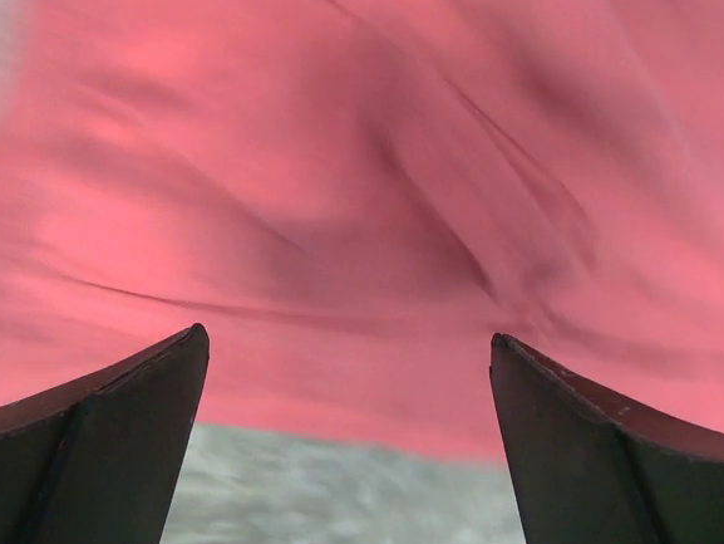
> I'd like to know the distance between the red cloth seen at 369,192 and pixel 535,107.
approx. 7 centimetres
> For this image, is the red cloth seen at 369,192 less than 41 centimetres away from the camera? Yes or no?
yes
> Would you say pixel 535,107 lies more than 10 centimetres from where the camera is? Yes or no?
yes
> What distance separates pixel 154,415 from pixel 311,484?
approx. 17 centimetres
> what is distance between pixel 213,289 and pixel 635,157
approx. 19 centimetres
